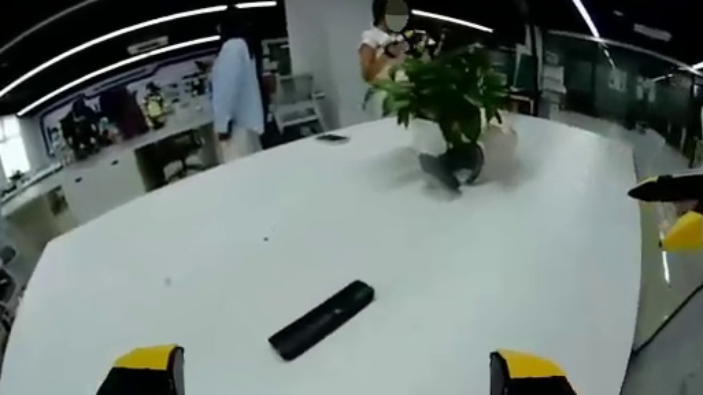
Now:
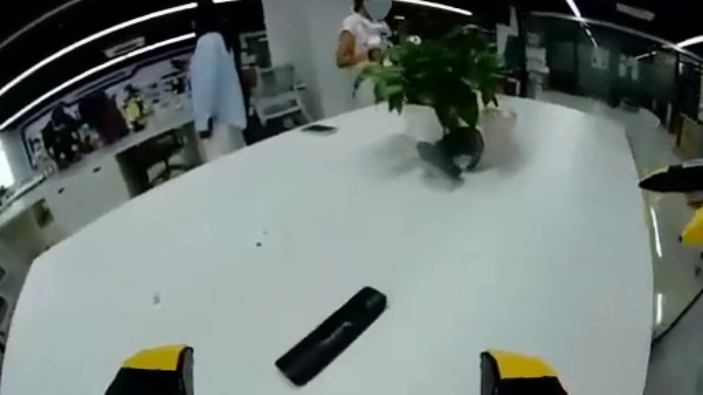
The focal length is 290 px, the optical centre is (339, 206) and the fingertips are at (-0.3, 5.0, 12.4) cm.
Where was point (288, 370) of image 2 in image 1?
[279, 348]
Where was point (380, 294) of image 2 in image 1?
[368, 287]
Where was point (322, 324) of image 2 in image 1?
[313, 310]
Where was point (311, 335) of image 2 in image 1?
[303, 319]
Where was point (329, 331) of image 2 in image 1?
[318, 316]
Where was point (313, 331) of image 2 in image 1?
[304, 315]
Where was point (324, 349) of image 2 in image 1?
[314, 331]
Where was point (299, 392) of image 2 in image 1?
[288, 367]
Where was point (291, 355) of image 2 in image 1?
[283, 334]
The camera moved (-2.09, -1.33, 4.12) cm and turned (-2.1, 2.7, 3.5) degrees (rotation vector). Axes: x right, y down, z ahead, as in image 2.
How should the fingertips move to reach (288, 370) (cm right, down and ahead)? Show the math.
Match in image 1: (279, 348)
Lens distortion: too large to triangulate
Depth: about 26.1 cm
Right of the camera: about -5.3 cm
Down from the camera: about 16.9 cm
Offset = (right, down, depth) - fingertips = (-5.3, 16.9, 26.1) - (-0.3, 5.0, 12.4) = (-5.0, 11.9, 13.7) cm
Between the fingers? no
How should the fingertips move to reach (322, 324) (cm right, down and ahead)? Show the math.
Match in image 1: (313, 310)
Lens distortion: small
Corrected for the turn = (313, 310) rotated by (2.1, -2.7, -3.5) degrees = (306, 300)
Parallax in y = 300 - 324 = -24 px
Pixels from centre = 300 - 206 = 94 px
Depth = (focal length * move down - pixels from centre * move ahead) / parallax = (290 * (-1.33) - 94 * 4.12) / (-24) = (-385.7 - 387.28) / (-24) = -772.98 / (-24) = 32.2 cm
Right of the camera: about -2.0 cm
Down from the camera: about 13.9 cm
Offset = (right, down, depth) - fingertips = (-2.0, 13.9, 32.2) - (-0.3, 5.0, 12.4) = (-1.7, 8.9, 19.8) cm
Between the fingers? no
